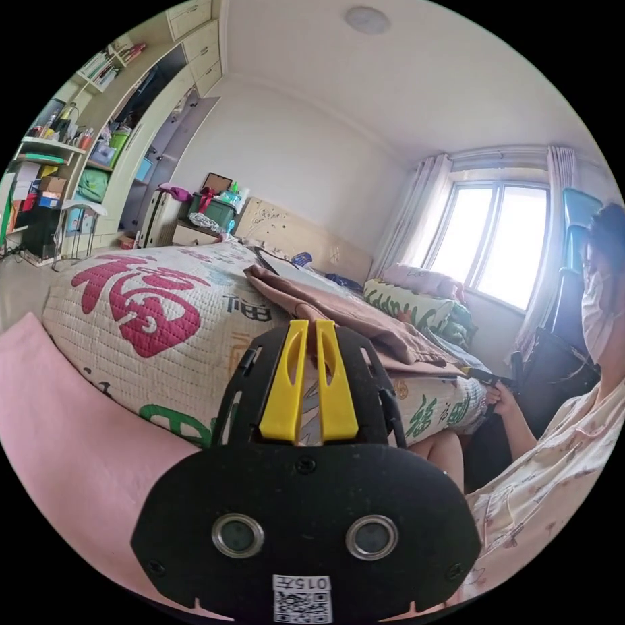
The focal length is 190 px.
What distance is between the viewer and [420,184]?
237.1cm

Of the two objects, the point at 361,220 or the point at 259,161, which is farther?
the point at 361,220

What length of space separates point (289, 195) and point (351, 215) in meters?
1.050

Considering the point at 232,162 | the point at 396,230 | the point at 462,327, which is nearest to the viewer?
the point at 462,327

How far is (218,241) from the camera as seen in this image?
179.4 cm

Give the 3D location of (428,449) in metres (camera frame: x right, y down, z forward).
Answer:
(0.396, 0.461, 0.470)

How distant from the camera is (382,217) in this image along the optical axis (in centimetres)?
299.6

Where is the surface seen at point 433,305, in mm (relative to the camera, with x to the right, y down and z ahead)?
(935, -56, 1300)

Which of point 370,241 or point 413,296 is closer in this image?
point 413,296

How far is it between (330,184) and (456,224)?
199.0cm

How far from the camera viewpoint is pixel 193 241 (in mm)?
1708

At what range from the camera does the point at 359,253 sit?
3.089m

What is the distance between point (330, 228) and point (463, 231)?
2.005 metres

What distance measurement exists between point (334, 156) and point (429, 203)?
5.317ft

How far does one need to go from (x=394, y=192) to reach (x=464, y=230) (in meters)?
1.487

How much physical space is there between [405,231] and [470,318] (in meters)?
1.692

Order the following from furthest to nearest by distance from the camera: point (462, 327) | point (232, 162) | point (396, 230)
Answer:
1. point (396, 230)
2. point (232, 162)
3. point (462, 327)

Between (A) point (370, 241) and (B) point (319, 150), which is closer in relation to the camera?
(B) point (319, 150)

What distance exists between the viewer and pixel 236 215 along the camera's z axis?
2.238 m

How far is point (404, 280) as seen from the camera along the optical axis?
1788mm

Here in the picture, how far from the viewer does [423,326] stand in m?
1.313

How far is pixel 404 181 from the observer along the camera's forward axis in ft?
9.377

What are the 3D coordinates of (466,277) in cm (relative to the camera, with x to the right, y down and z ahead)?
(193.7, -45.2, 191.0)
